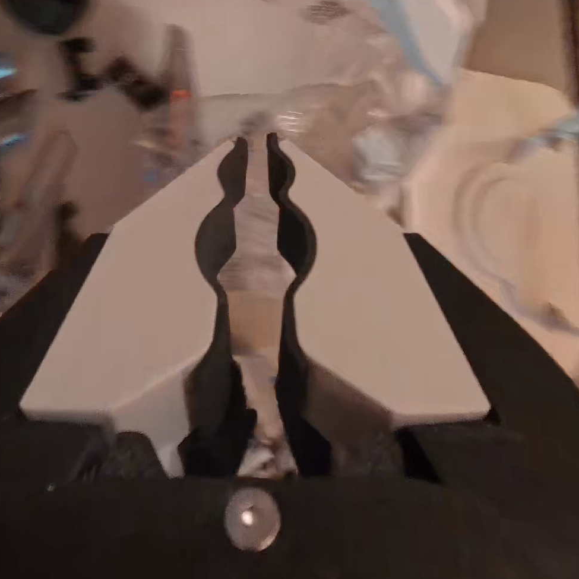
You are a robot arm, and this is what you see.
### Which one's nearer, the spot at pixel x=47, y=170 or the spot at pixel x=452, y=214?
the spot at pixel x=47, y=170

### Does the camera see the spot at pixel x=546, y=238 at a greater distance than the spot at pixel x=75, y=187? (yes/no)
yes

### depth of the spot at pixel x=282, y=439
261 mm

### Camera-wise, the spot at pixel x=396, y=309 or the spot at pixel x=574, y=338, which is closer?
the spot at pixel x=396, y=309

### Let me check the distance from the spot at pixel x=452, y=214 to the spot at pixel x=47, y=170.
272 mm

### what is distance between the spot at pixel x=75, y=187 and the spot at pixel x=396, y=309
224 mm

